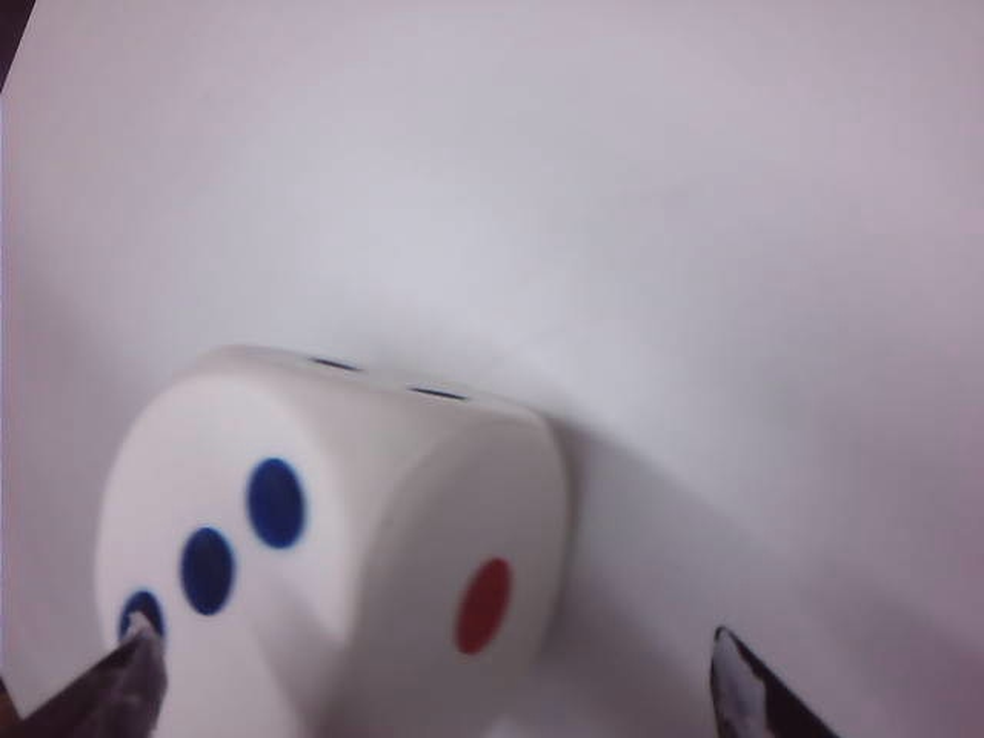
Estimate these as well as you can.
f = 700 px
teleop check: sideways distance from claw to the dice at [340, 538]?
Left 1.9 centimeters.
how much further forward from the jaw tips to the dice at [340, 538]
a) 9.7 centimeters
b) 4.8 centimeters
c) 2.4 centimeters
c
